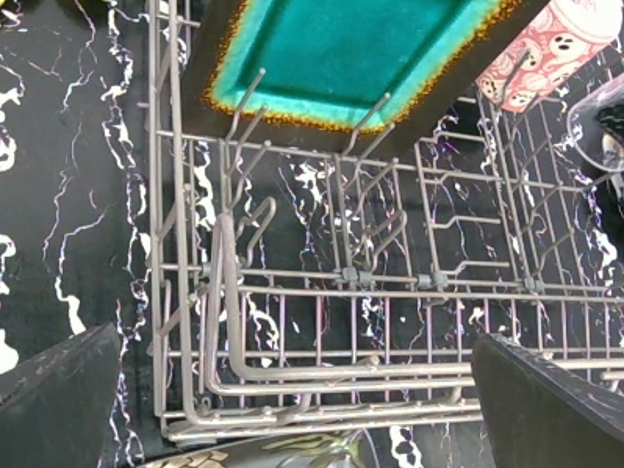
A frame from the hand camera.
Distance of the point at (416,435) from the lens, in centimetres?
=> Looks like 50.1 centimetres.
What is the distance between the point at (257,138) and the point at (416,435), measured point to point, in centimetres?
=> Straight line: 27.8 centimetres.
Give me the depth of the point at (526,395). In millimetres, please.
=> 115 millimetres or so.
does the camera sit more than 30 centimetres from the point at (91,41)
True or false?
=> true
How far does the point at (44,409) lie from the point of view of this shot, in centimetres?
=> The point at (44,409) sits about 10.4 centimetres away.
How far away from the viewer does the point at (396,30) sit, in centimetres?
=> I'd say 42.1 centimetres.
